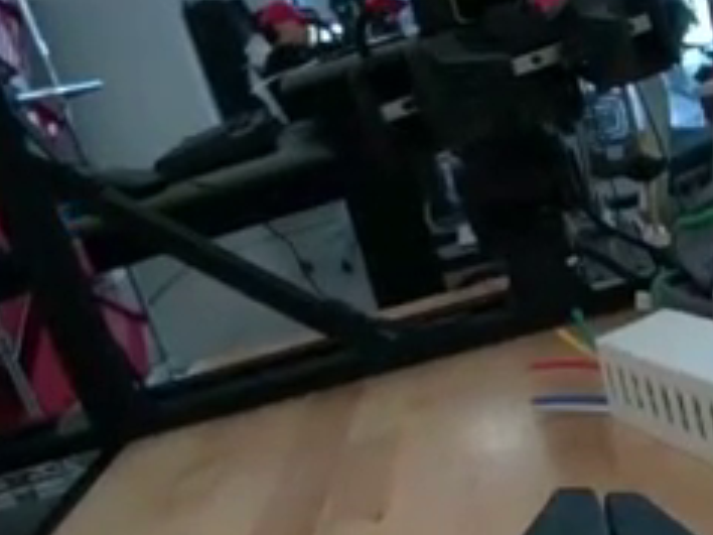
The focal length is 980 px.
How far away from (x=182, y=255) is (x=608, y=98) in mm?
344

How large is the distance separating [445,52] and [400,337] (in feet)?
0.84

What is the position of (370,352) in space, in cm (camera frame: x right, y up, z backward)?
(1.3, -6.7, -76.7)

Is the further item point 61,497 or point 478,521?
point 61,497

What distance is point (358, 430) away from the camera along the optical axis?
0.65 m

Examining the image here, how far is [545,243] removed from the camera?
71.5 cm

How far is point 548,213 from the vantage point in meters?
0.71

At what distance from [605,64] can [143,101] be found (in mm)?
3052

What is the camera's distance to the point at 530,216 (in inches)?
27.95

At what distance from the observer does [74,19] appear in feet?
11.17

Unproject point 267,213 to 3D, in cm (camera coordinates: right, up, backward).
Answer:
(-7.6, 4.7, -91.1)

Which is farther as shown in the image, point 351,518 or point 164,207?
point 164,207

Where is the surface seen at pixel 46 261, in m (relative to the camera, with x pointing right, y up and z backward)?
(-0.213, 0.002, -0.726)

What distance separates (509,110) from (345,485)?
0.23 metres

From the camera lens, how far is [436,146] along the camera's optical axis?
0.58 meters

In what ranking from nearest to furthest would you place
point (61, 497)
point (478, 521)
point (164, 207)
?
point (478, 521), point (61, 497), point (164, 207)

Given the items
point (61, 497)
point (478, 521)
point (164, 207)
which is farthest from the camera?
point (164, 207)

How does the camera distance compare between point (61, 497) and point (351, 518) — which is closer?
point (351, 518)

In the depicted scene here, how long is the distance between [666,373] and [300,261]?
522 mm

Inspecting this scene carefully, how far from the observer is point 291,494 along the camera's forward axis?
584mm

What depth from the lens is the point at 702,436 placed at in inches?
18.44

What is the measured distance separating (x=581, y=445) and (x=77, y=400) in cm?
46.4

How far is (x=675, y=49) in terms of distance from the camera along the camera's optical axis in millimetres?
579
